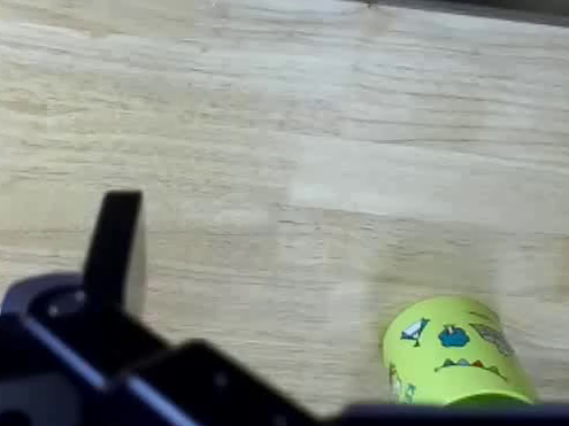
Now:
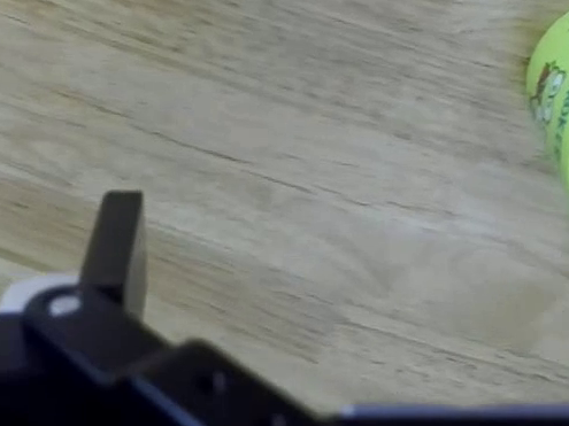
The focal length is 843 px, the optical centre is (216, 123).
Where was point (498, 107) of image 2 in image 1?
[370, 374]
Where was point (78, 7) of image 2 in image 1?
hidden
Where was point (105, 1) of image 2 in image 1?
hidden
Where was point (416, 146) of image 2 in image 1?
[320, 405]
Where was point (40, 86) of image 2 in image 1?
hidden
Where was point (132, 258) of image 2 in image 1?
on the gripper
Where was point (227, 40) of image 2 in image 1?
hidden
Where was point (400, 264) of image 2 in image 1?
out of view
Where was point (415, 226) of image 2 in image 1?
out of view
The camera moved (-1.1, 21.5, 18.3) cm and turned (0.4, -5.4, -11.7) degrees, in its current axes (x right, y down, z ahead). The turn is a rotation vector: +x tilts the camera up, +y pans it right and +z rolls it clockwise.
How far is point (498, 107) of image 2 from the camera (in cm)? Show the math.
Same point in image 1: (370, 374)
Lens distortion: small
Without the rotation = (370, 374) rotated by (-0.4, 5.4, 11.7) degrees = (397, 420)
Shift in y = 420 - 107 = 313 px
Pixels from centre = 420 - 123 = 297 px
Depth = (focal length × move down - pixels from centre × move ahead) / shift = (843 × 21.5 - 297 × 18.3) / 313 = (18124.5 - 5435.1) / 313 = 12689.4 / 313 = 40.5 cm
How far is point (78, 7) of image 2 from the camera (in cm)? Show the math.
Same point in image 1: hidden, so can't triangulate
Depth by eye ≈ 41.9 cm
